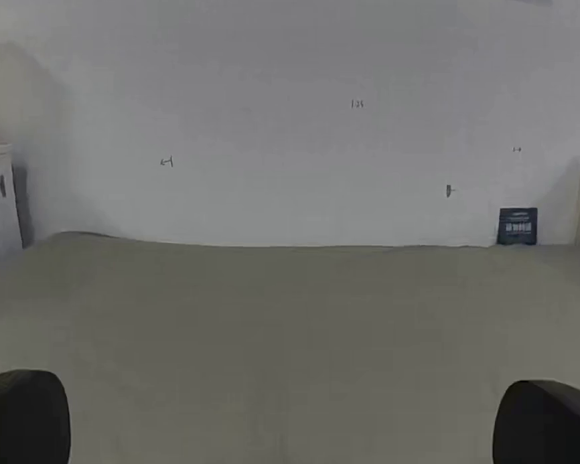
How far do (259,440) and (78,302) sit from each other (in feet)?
1.807

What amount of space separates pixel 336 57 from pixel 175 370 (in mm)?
1038

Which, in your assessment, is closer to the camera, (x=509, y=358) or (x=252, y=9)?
(x=509, y=358)

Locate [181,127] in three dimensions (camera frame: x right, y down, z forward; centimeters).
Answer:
(-37.2, -35.3, 122.5)

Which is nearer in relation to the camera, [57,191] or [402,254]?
[402,254]

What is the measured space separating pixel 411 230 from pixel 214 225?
0.695 meters

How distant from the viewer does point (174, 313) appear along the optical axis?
0.769m

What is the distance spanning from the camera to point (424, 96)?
1177 millimetres

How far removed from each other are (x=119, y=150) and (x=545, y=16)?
168.0cm

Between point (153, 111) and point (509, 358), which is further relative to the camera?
point (153, 111)

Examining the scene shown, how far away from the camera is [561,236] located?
4.272 ft

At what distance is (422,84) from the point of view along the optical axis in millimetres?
1168

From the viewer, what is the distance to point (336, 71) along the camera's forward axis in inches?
45.86

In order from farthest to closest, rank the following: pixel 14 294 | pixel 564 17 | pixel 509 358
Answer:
pixel 564 17 > pixel 14 294 > pixel 509 358

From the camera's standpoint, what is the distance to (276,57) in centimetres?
115.6

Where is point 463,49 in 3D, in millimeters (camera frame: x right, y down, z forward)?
(607, -622, 1126)

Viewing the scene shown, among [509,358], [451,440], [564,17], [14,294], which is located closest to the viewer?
[451,440]

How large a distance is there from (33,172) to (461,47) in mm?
1676

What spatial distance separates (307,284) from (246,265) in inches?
8.18

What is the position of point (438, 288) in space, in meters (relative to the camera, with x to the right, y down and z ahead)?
(0.372, 0.145, 0.905)

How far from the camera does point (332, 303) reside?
0.843 m

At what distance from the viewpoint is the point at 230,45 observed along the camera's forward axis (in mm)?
1147

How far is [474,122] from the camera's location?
119.6 cm
